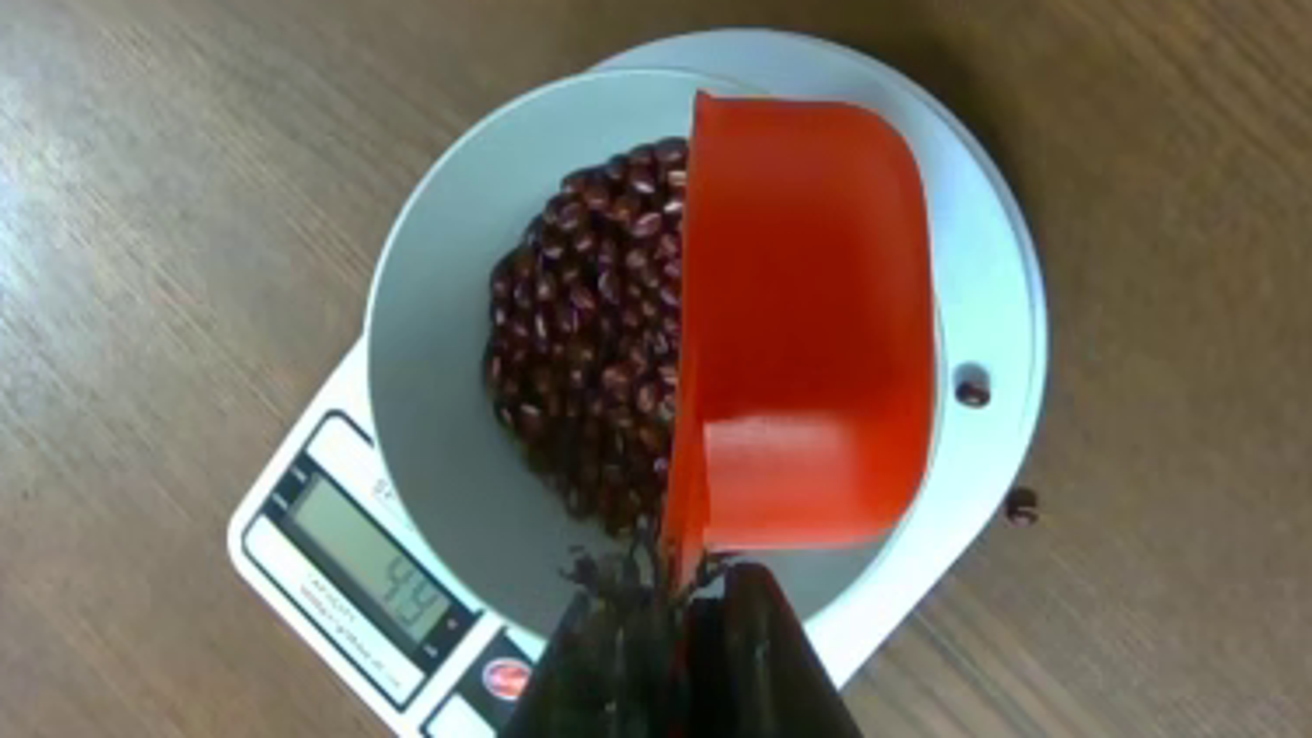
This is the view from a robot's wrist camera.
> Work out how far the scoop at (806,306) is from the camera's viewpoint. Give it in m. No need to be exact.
About 0.12 meters from the camera.
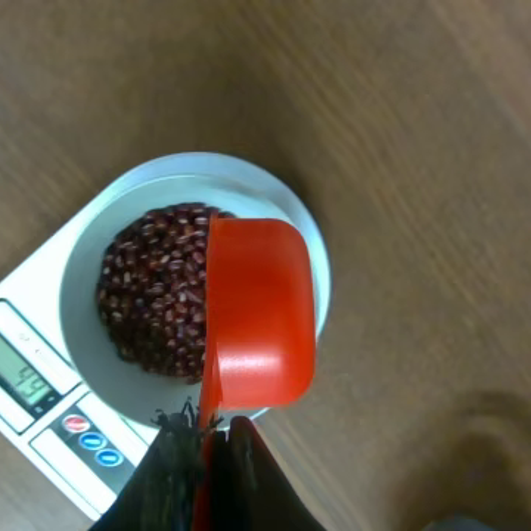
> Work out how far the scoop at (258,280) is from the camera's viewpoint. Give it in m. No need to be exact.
About 0.12 meters from the camera.
